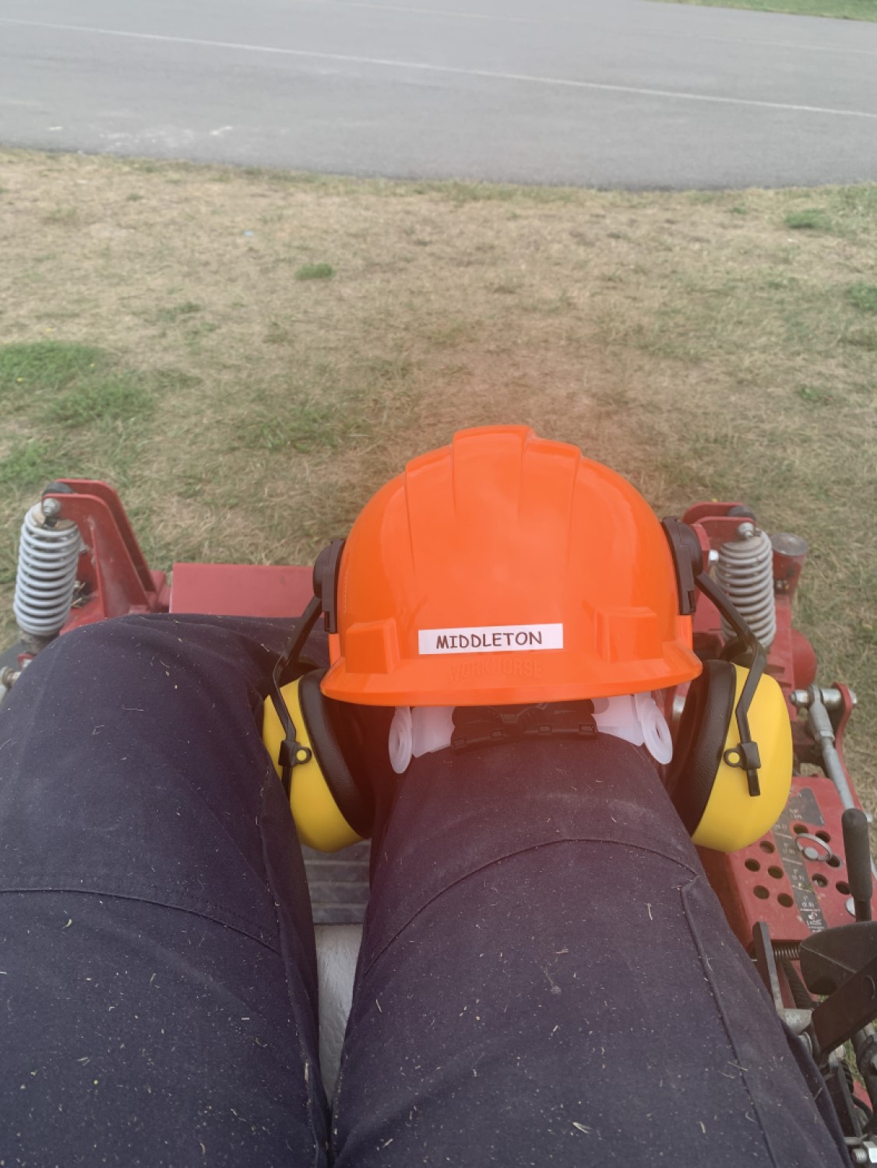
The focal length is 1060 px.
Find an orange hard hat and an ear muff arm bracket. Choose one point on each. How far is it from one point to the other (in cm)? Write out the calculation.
Orange hard hat: pixel (507, 581), depth ≈ 64.0 cm
Ear muff arm bracket: pixel (748, 688), depth ≈ 68.3 cm
Offset in the image plane ≈ 17.3 cm
Depth offset = 68.3 - 64.0 = 4.3 cm
Straight-line distance = √(offset in the image plane² + depth offset²) = √(17.3² + 4.3²) = 17.8 cm
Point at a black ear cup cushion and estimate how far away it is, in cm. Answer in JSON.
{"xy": [701, 740], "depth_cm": 67.1}
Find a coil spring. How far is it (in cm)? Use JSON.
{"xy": [46, 574], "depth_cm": 93.1}
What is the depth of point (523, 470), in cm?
66.9
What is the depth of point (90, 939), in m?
0.531
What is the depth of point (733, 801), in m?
0.676
